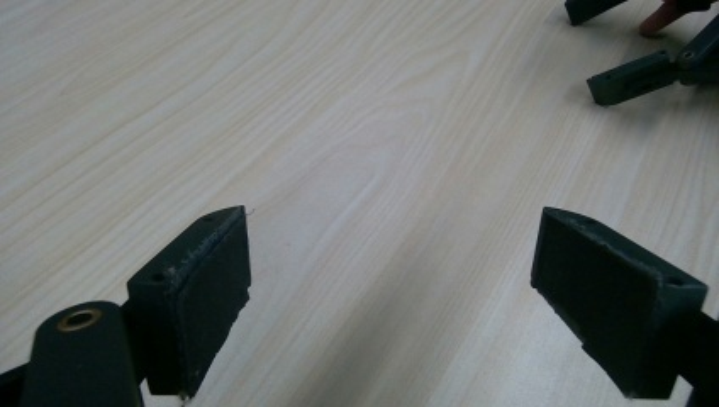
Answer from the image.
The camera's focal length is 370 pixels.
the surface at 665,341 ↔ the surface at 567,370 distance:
11cm.
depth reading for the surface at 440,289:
18cm.
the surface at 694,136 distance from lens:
23cm.
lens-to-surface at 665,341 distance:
6cm.
